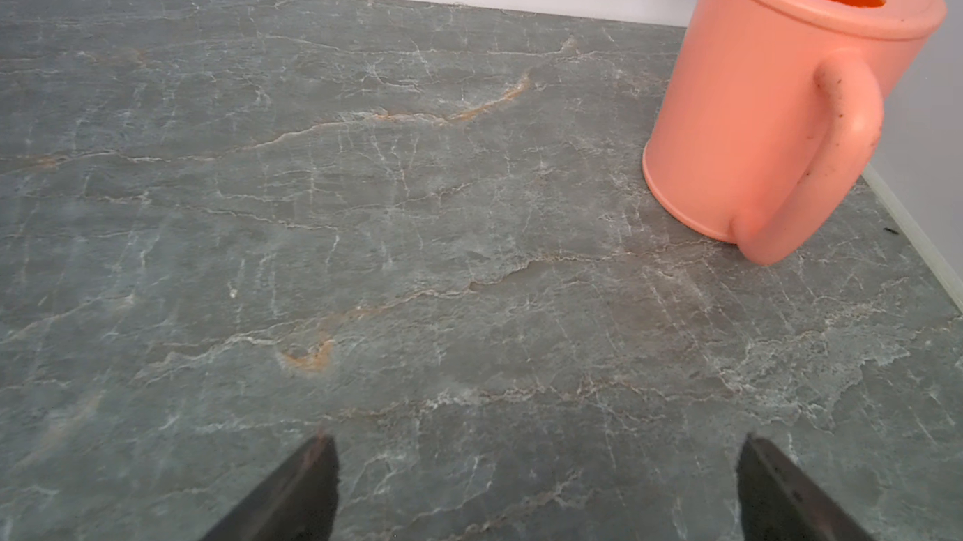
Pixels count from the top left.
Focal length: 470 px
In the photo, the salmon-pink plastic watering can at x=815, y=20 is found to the right of the gripper.
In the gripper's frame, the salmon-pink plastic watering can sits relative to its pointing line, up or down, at 0.066 metres up.
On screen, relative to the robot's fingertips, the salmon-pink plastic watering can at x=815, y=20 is higher.
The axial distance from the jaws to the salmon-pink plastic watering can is 0.122 metres.
